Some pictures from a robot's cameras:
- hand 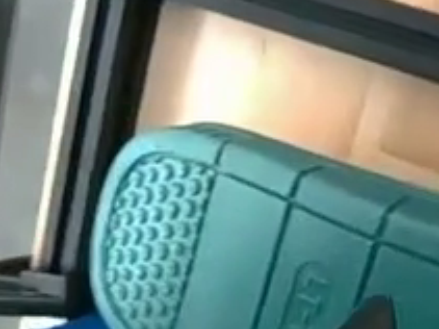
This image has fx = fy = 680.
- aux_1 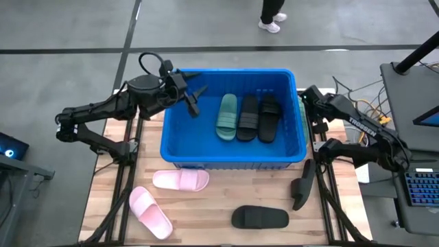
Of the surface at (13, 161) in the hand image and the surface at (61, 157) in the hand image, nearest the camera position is the surface at (61, 157) in the hand image.
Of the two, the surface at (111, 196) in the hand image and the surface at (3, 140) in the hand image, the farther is the surface at (3, 140) in the hand image.
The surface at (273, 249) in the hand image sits 18 centimeters from the camera.
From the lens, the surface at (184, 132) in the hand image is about 20 centimeters away.
